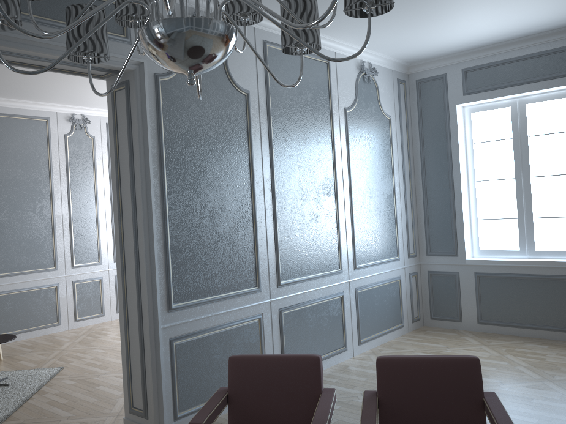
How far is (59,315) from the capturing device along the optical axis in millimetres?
6489

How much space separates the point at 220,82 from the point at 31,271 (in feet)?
12.8

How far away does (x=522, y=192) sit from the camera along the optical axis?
5.22 m

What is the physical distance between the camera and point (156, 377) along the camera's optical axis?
10.5ft

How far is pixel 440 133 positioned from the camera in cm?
554

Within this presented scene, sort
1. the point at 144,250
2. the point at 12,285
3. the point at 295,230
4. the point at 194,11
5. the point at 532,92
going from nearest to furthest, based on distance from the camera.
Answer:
the point at 144,250 → the point at 194,11 → the point at 295,230 → the point at 532,92 → the point at 12,285

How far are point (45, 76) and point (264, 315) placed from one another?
3277 mm

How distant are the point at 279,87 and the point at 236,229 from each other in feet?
3.87

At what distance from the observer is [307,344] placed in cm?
427

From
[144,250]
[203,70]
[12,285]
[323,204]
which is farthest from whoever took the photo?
[12,285]

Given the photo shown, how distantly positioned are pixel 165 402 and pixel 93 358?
2246 millimetres

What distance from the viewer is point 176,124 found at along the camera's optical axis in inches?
133

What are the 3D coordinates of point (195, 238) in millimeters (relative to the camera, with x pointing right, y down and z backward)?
(-555, 167, -3448)

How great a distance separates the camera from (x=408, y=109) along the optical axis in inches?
225

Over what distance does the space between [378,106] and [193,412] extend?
129 inches

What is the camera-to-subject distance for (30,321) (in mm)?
6230

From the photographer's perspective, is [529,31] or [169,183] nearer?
[169,183]

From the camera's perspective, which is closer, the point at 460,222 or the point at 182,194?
the point at 182,194

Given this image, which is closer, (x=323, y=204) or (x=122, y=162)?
(x=122, y=162)

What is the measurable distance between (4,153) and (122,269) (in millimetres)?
3656

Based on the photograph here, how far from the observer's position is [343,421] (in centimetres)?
335

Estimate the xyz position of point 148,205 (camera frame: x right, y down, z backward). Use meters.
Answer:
(-0.79, -0.04, -3.20)

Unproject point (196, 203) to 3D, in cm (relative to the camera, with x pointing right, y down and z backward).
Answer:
(-55, -6, -347)
